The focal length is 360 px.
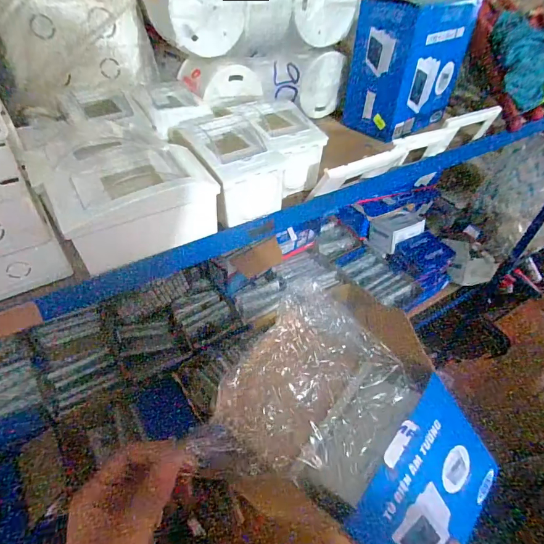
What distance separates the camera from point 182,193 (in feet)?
0.998

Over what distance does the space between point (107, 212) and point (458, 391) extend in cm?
137.4

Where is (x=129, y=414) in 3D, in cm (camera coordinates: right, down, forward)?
(-28.2, 28.2, 70.8)

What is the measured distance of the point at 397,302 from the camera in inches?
35.70

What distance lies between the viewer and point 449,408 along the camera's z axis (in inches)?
13.14

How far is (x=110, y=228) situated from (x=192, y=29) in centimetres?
28.1

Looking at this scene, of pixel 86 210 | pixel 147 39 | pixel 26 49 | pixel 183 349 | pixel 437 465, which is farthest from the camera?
pixel 183 349

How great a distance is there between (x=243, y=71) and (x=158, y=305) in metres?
0.566

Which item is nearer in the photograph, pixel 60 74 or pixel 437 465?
pixel 437 465

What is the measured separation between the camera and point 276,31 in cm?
47.0

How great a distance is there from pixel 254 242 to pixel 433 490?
63.6 centimetres

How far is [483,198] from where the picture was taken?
1154 millimetres

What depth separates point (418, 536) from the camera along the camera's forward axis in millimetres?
306

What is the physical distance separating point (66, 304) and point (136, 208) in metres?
0.626

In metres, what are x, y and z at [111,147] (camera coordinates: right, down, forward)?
(-0.152, -0.118, 0.348)

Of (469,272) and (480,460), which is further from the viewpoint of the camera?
(469,272)

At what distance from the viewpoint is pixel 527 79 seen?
0.565 m

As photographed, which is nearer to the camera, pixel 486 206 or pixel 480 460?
pixel 480 460

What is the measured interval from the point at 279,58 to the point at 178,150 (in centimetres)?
25.2

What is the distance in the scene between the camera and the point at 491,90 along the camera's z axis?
1.953ft

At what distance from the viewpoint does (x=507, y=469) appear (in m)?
1.024

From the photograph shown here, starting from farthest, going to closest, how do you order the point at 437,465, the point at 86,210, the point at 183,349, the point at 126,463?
the point at 183,349 > the point at 126,463 > the point at 437,465 > the point at 86,210

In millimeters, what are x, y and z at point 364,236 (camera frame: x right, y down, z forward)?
(276, -104, 1066)
